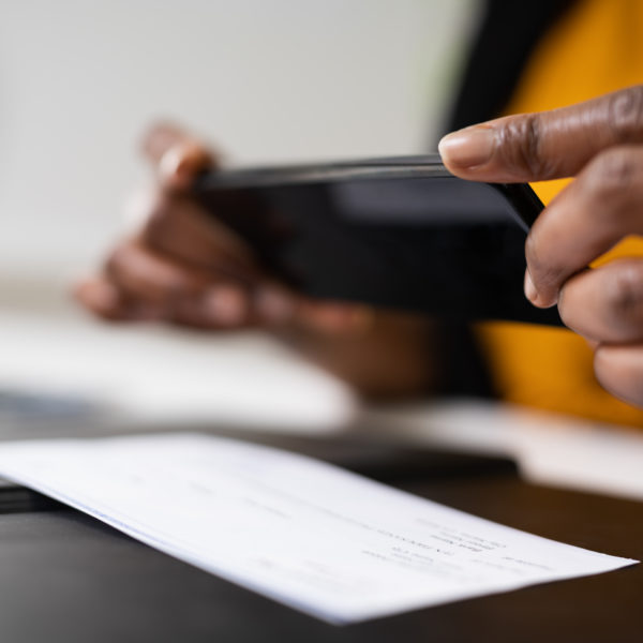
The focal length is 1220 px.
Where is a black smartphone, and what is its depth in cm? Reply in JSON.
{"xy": [387, 236], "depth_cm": 49.1}
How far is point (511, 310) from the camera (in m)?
0.447
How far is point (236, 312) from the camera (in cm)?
65.0
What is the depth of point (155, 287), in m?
0.650
